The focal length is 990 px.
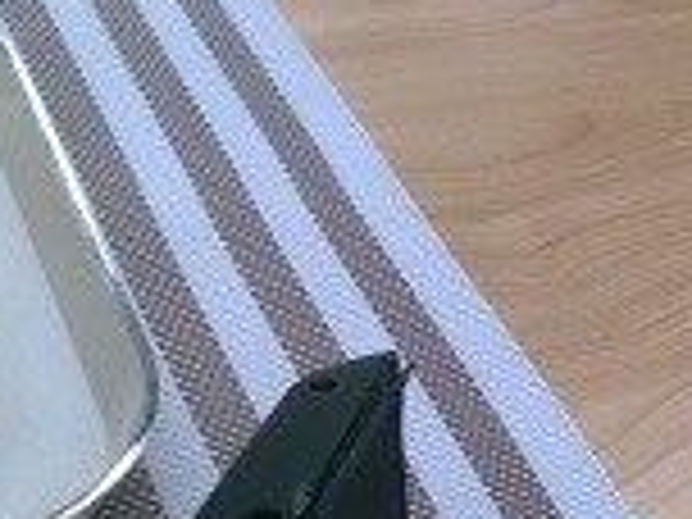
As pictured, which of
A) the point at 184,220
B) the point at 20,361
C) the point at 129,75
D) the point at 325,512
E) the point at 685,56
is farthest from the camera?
the point at 685,56

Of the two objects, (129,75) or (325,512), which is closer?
(325,512)

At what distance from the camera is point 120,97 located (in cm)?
26.8

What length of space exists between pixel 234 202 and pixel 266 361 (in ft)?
0.161

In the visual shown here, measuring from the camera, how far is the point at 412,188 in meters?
0.256

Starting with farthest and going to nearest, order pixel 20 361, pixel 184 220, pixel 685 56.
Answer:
pixel 685 56, pixel 184 220, pixel 20 361

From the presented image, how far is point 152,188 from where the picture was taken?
0.245m

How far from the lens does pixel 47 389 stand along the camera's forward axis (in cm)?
19.8

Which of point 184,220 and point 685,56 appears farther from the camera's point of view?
point 685,56

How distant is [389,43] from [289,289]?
4.27 inches

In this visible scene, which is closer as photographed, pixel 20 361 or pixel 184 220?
pixel 20 361

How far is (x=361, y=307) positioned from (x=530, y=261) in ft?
0.150

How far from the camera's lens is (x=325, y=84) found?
0.285 m

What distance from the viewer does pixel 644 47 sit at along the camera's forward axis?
12.78 inches

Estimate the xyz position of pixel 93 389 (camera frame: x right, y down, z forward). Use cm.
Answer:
(-4.5, 2.5, 19.6)

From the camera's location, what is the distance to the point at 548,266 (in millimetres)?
241

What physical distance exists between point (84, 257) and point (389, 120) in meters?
0.098

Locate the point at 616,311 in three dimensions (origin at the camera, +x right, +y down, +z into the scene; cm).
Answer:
(6.5, 1.2, 23.2)

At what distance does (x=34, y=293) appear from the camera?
0.214 m

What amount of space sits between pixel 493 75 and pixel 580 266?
81 millimetres

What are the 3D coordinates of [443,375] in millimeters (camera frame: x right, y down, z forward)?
(21, 25, 212)

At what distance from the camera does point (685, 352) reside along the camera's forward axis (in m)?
0.224
